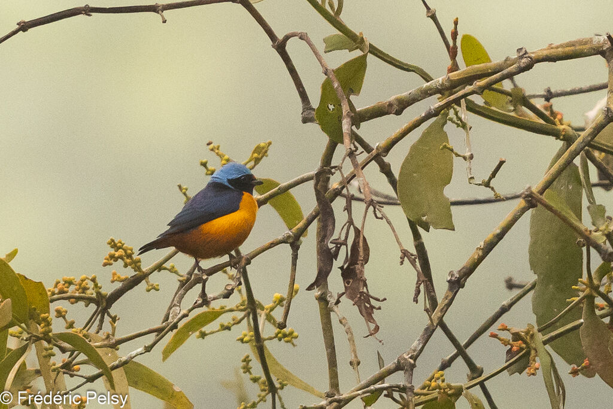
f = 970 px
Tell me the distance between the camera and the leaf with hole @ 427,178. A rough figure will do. Approx. 72 centimeters
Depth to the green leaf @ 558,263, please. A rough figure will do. Approx. 72 centimeters
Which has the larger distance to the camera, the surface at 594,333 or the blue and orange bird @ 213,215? The blue and orange bird @ 213,215
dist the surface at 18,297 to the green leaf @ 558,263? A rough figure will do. Approx. 39 centimeters
